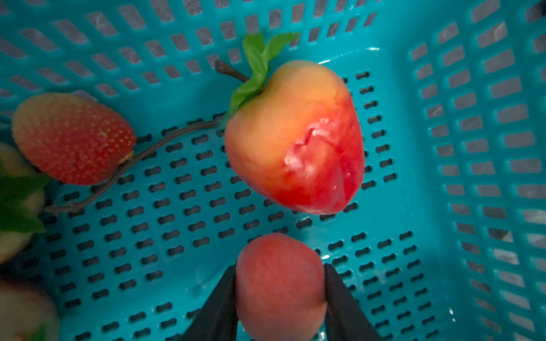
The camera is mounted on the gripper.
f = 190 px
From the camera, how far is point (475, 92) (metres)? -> 0.086
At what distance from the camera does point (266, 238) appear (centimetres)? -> 8.9
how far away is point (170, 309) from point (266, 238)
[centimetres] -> 7.5
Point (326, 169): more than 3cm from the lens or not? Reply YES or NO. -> YES
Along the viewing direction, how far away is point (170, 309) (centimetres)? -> 11.0
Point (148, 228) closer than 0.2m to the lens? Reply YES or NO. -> YES
